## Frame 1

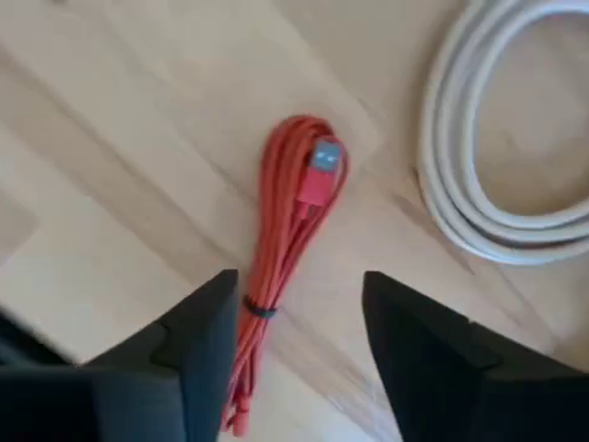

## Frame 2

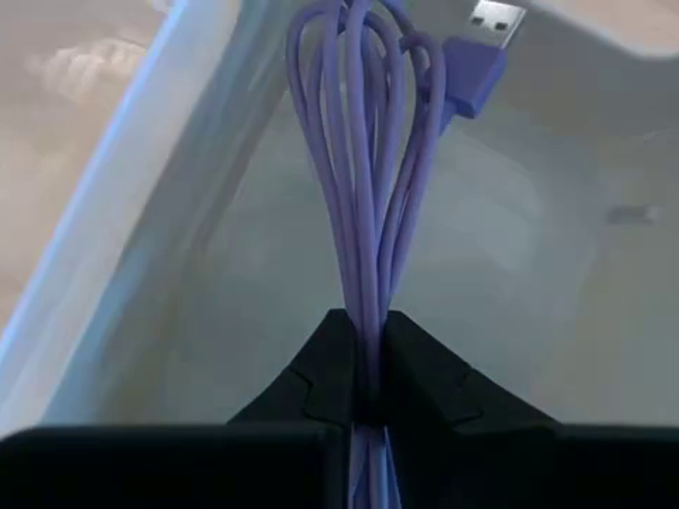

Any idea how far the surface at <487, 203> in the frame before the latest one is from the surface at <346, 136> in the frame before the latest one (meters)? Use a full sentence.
The distance from the surface at <487, 203> in the frame before the latest one to the surface at <346, 136> in the frame before the latest one is 0.074 m.
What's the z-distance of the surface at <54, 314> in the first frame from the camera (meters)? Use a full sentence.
In camera coordinates, the surface at <54, 314> in the first frame has a depth of 0.177 m.
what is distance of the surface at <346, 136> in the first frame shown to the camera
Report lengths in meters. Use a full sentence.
The surface at <346, 136> in the first frame shown is at a depth of 0.188 m.
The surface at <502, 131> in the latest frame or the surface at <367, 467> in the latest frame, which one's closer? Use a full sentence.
Measured from the camera, the closer of the surface at <367, 467> in the latest frame and the surface at <502, 131> in the latest frame is the surface at <367, 467> in the latest frame.
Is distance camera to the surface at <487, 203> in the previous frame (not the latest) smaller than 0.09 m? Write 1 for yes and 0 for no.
0
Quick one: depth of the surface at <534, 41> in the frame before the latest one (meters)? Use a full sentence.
The surface at <534, 41> in the frame before the latest one appears at a camera distance of 0.191 m.
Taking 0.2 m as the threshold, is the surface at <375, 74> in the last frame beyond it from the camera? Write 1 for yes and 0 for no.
0
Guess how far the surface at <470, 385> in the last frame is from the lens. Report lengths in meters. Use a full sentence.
From the lens, the surface at <470, 385> in the last frame is about 0.070 m away.
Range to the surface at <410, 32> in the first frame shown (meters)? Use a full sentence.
Relative to the camera, the surface at <410, 32> in the first frame shown sits at a depth of 0.184 m.
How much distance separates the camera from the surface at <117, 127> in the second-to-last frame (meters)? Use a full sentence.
Seen from the camera, the surface at <117, 127> in the second-to-last frame lies at a depth of 0.165 m.
